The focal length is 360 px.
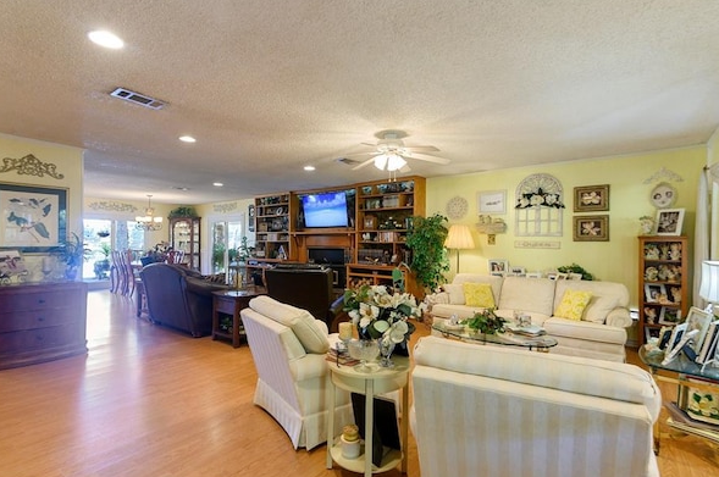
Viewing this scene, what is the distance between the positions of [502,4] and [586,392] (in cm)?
170

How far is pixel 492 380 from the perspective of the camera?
141 centimetres

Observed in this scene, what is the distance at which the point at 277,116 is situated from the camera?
3.21 meters

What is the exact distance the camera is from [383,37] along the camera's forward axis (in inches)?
77.5

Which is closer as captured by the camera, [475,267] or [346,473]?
[346,473]

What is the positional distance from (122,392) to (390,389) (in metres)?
2.52

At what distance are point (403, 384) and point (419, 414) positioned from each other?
0.47 m

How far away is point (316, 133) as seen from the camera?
12.2 feet

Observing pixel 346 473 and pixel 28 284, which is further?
pixel 28 284

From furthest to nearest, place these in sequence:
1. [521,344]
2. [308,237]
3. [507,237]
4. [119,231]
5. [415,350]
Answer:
[119,231], [308,237], [507,237], [521,344], [415,350]

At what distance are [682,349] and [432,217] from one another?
370 centimetres

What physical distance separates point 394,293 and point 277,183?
552cm

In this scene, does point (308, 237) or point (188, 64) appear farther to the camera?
point (308, 237)

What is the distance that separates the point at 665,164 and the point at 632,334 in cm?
217

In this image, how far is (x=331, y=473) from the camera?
2063 millimetres

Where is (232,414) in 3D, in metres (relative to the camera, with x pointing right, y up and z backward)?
(-0.97, -1.35, -2.74)

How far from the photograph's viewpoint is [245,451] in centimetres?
227

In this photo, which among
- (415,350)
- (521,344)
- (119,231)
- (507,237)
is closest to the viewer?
(415,350)

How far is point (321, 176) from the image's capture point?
6.24 metres

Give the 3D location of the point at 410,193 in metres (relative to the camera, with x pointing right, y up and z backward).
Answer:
(0.90, 0.79, -6.36)

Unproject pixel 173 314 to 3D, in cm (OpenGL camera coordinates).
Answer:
(-261, -106, -505)

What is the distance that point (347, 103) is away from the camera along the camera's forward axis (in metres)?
2.89

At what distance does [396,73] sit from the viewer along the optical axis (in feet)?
7.87
